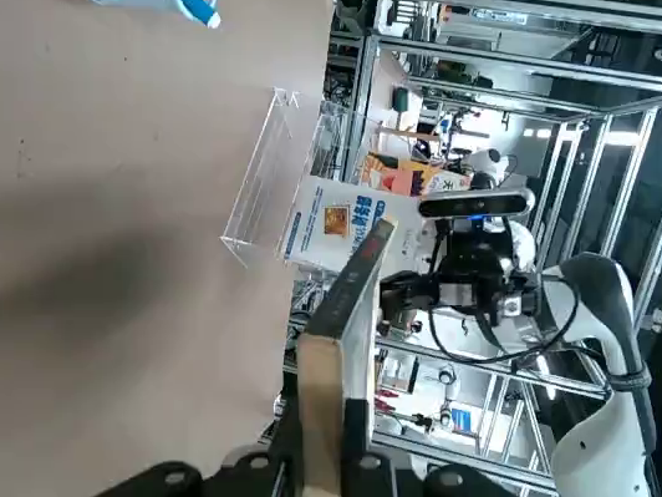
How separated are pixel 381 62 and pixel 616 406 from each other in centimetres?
166.4

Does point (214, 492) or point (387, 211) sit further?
point (387, 211)

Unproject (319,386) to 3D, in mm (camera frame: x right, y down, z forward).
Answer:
(-3, 35, 121)

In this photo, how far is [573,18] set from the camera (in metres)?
1.014

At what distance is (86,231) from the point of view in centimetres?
51.0

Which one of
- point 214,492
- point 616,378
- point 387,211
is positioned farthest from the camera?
point 387,211

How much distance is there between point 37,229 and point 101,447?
0.312 metres

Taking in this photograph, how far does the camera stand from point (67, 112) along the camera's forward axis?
457 millimetres

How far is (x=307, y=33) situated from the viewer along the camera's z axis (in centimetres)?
103.6

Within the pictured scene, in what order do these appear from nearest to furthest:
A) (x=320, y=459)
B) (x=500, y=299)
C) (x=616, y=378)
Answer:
(x=320, y=459), (x=500, y=299), (x=616, y=378)

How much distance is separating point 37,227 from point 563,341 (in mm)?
541

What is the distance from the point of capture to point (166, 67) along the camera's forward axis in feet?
1.926

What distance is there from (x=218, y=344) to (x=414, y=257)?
0.401 metres

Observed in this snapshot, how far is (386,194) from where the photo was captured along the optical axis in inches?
35.55

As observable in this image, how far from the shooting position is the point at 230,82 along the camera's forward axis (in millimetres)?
750

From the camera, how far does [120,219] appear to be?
56.0 cm

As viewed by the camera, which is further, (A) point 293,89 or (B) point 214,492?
(A) point 293,89

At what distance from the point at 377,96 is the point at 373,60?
264mm

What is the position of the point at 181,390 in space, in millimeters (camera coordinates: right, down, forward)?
(-246, 234, 797)

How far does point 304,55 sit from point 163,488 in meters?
1.055

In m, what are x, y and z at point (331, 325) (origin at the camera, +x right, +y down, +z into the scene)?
(0.000, 0.020, 0.125)

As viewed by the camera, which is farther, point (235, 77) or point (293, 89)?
point (293, 89)

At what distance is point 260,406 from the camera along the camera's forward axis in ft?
4.146
